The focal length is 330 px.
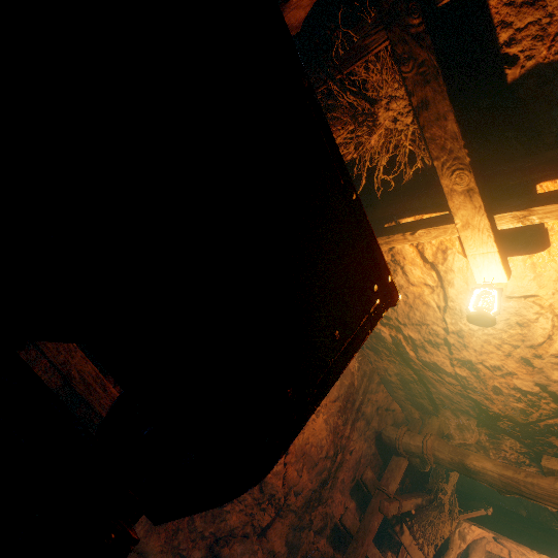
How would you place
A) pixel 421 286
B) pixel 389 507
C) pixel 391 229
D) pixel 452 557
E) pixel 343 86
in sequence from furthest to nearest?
pixel 452 557 → pixel 389 507 → pixel 421 286 → pixel 391 229 → pixel 343 86

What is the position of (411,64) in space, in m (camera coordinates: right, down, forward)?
(1.07, -1.74, 2.76)

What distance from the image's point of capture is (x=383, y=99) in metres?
3.42

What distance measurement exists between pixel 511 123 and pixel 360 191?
1645mm

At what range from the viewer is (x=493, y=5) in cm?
266

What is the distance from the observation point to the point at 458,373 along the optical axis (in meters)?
4.88

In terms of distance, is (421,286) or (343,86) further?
(421,286)

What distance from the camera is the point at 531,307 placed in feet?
12.5

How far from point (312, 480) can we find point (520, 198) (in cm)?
470

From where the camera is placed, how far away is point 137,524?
361cm

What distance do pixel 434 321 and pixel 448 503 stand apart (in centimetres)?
357

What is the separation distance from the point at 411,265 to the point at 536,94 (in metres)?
2.14

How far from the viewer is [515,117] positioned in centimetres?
298

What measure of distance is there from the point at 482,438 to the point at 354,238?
6295 mm

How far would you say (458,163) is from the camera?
2973 mm

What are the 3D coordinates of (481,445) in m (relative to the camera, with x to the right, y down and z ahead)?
(3.45, 2.85, 5.80)

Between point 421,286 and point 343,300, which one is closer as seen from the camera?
point 343,300

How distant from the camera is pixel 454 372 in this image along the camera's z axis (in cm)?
493

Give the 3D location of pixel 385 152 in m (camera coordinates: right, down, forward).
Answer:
(1.19, -1.42, 3.79)

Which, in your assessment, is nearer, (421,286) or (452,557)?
(421,286)

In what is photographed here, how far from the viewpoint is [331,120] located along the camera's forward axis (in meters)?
3.63

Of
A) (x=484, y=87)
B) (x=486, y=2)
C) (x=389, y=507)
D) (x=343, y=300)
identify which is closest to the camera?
(x=343, y=300)

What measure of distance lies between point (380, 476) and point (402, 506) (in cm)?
99
